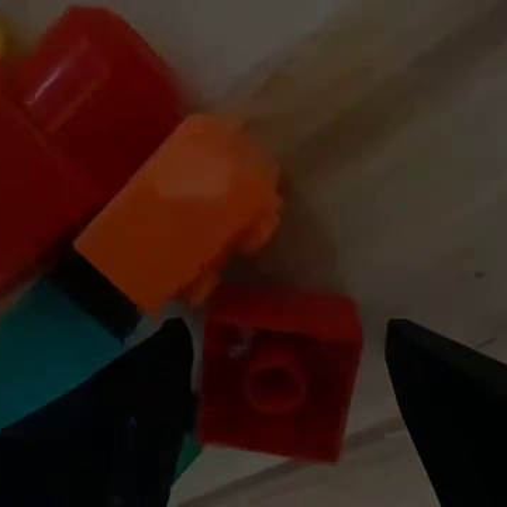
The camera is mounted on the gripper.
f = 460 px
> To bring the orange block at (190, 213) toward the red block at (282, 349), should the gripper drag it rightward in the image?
yes
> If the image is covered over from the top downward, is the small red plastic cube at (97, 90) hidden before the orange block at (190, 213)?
yes
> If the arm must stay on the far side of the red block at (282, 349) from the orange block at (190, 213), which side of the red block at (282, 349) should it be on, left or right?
right
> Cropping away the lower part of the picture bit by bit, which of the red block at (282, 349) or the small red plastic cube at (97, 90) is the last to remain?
the small red plastic cube
